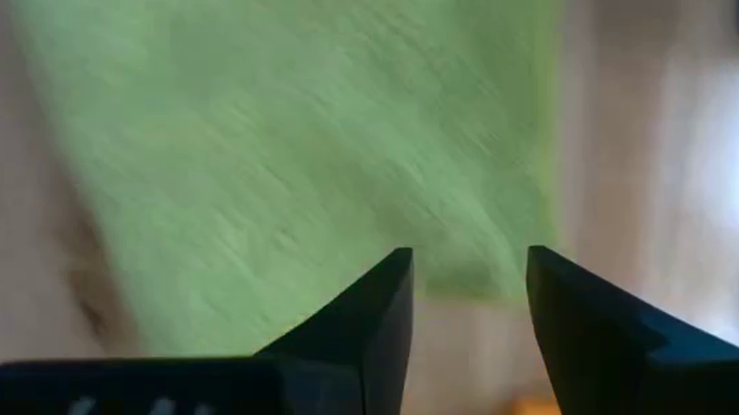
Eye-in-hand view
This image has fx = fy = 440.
To point straight at the towel seen at (x=291, y=122), the robot's hand shifts in its camera picture up.
Depth-wise, along the approach, the towel seen at (x=291, y=122) lies in front of the fingers by 0.050 m.
To grasp the towel seen at (x=291, y=122), the jaws have to slide left.
